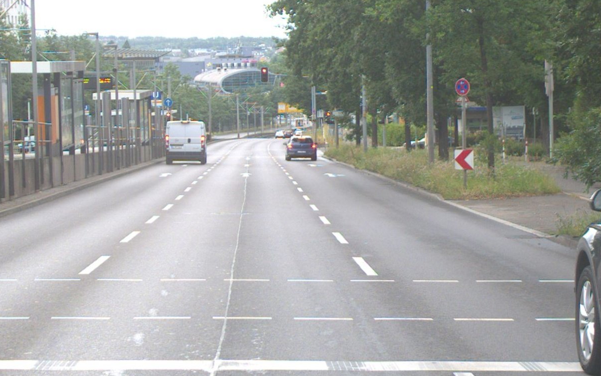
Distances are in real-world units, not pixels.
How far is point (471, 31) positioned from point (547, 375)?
112 ft

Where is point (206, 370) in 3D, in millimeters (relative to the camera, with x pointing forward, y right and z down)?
(11581, -634, 1223)

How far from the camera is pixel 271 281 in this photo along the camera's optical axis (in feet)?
62.5

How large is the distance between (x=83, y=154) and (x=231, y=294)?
35617 mm

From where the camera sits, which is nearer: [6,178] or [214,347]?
[214,347]

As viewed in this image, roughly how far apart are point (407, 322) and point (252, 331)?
159 cm

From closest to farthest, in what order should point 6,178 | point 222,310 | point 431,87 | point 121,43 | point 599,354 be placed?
1. point 599,354
2. point 222,310
3. point 6,178
4. point 431,87
5. point 121,43

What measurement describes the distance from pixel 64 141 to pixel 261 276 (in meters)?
28.6

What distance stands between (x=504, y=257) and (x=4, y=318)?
31.5 feet

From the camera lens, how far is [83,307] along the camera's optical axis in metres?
15.9

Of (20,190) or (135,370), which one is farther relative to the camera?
(20,190)

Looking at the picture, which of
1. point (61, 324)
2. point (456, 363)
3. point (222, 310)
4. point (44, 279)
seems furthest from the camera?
point (44, 279)

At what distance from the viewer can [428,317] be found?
15.3 meters

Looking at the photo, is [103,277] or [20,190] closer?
[103,277]

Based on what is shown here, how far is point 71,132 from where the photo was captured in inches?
1934

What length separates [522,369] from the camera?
11.8 meters

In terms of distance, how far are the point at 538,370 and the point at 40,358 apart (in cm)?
348

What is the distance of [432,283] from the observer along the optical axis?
18.8 meters

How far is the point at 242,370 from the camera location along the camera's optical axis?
11.6m

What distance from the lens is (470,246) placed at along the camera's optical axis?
2544 centimetres

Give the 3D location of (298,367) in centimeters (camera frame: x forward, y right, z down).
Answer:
(1180, -1, 122)

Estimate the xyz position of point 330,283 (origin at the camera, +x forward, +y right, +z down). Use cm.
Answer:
(1869, 33, 103)

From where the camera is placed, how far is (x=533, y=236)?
27.7m
